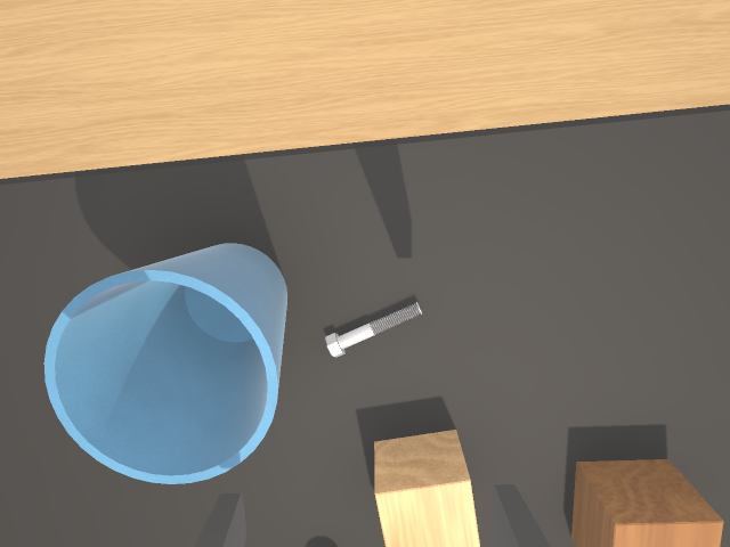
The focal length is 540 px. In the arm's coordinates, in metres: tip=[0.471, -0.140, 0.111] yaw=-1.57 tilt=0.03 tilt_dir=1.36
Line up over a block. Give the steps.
Block: pixel (424, 491)
Going straight down, the gripper lands at: (369, 356)
Offset right in the image ≈ 0.022 m
Offset up in the image ≈ -0.042 m
Image right, in the arm's axes = (cos(yaw), sin(yaw)) = (cos(-1.57), sin(-1.57)) = (0.001, -1.000)
Image up, in the arm's axes = (-sin(yaw), cos(yaw)) = (1.000, 0.001)
Move = offset right × image right + offset up × image up = 0.022 × (0.001, -1.000) + (-0.042) × (1.000, 0.001) = (-0.042, -0.022) m
Goal = tip + move = (0.471, -0.140) + (-0.042, -0.022) = (0.429, -0.162) m
Distance to move = √((-0.042)² + (-0.022)²) = 0.047 m
Lined up before moving (within 0.02 m)? 0.047 ≥ 0.02, so no
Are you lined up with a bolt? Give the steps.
Bolt: pixel (370, 329)
Going straight down, the gripper lands at: (369, 356)
Offset right in the image ≈ 0.001 m
Offset up in the image ≈ 0.016 m
Image right, in the arm's axes = (cos(yaw), sin(yaw)) = (cos(-1.57), sin(-1.57)) = (0.001, -1.000)
Image up, in the arm's axes = (-sin(yaw), cos(yaw)) = (1.000, 0.001)
Move = offset right × image right + offset up × image up = 0.001 × (0.001, -1.000) + 0.016 × (1.000, 0.001) = (0.016, -0.001) m
Goal = tip + move = (0.471, -0.140) + (0.016, -0.001) = (0.487, -0.141) m
Distance to move = √(0.016² + (-0.001)²) = 0.016 m
Lined up (within 0.02 m)? 0.016 < 0.02, so yes
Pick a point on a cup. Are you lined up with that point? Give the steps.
Cup: pixel (172, 364)
Going straight down, the gripper lands at: (369, 356)
Offset right in the image ≈ -0.075 m
Offset up in the image ≈ 0.013 m
Image right, in the arm's axes = (cos(yaw), sin(yaw)) = (cos(-1.57), sin(-1.57)) = (0.001, -1.000)
Image up, in the arm's axes = (-sin(yaw), cos(yaw)) = (1.000, 0.001)
Move = offset right × image right + offset up × image up = -0.075 × (0.001, -1.000) + 0.013 × (1.000, 0.001) = (0.013, 0.075) m
Goal = tip + move = (0.471, -0.140) + (0.013, 0.075) = (0.484, -0.065) m
Distance to move = √(0.013² + 0.075²) = 0.076 m
Lined up (within 0.02 m)? 0.076 ≥ 0.02, so no
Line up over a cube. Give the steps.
Cube: pixel (640, 507)
Going straight down, the gripper lands at: (369, 356)
Offset right in the image ≈ 0.111 m
Offset up in the image ≈ -0.056 m
Image right, in the arm's axes = (cos(yaw), sin(yaw)) = (cos(-1.57), sin(-1.57)) = (0.001, -1.000)
Image up, in the arm's axes = (-sin(yaw), cos(yaw)) = (1.000, 0.001)
Move = offset right × image right + offset up × image up = 0.111 × (0.001, -1.000) + (-0.056) × (1.000, 0.001) = (-0.056, -0.111) m
Goal = tip + move = (0.471, -0.140) + (-0.056, -0.111) = (0.415, -0.251) m
Distance to move = √((-0.056)² + (-0.111)²) = 0.124 m
Lined up before moving (within 0.02 m)? 0.124 ≥ 0.02, so no
